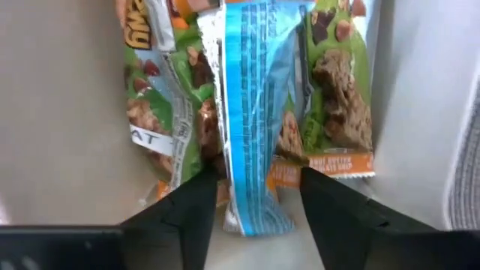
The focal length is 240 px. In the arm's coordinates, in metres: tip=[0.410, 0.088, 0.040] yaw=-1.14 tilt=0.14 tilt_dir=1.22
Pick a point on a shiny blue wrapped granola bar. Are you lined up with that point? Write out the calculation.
Shiny blue wrapped granola bar: pixel (253, 112)
Spot straight below the gripper: (264, 179)
Gap right in the picture: about -0.005 m
Gap up in the picture: about 0.032 m
Picture right, in the arm's axes = (cos(yaw), sin(yaw)) = (cos(-1.14), sin(-1.14)) = (0.418, -0.909)
Picture up, in the arm's axes = (-sin(yaw), cos(yaw)) = (0.909, 0.418)
Move = gap right * picture right + gap up * picture up = -0.005 * (0.418, -0.909) + 0.032 * (0.909, 0.418) = (0.027, 0.018) m
Target = tip + move = (0.410, 0.088) + (0.027, 0.018) = (0.437, 0.106) m
Distance to move = sqrt(0.027^2 + 0.018^2) = 0.032 m
Lined up (within 0.02 m)? 0.032 >= 0.02, so no
